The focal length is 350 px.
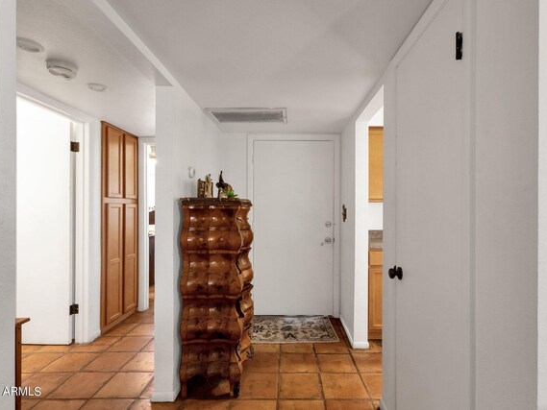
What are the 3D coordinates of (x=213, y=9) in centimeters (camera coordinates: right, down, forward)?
(-27, -90, 160)

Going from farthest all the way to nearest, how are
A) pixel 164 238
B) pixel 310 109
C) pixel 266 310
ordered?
1. pixel 266 310
2. pixel 310 109
3. pixel 164 238

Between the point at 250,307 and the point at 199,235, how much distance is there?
0.74 m

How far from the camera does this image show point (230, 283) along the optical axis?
245cm

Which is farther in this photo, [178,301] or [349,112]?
[349,112]

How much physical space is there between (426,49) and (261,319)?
3.34 metres

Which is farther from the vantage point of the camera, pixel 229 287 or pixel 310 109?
pixel 310 109

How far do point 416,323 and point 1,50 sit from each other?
1899mm

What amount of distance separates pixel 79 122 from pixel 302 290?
118 inches

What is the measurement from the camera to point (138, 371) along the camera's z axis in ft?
9.32

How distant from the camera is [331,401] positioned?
234 cm

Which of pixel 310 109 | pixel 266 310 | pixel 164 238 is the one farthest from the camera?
pixel 266 310

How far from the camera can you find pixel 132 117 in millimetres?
3546

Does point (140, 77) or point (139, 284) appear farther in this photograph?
point (139, 284)

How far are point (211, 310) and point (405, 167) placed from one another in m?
1.61

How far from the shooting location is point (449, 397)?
1306 mm

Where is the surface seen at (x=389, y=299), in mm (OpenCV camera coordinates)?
(713, 576, 2122)

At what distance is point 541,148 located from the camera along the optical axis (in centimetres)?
83

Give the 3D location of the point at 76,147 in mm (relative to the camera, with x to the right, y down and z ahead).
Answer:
(-1928, -565, 3452)

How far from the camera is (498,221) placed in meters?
1.00

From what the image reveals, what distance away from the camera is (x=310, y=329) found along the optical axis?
371cm

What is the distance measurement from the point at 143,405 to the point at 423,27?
2.75 metres

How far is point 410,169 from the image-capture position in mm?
1742
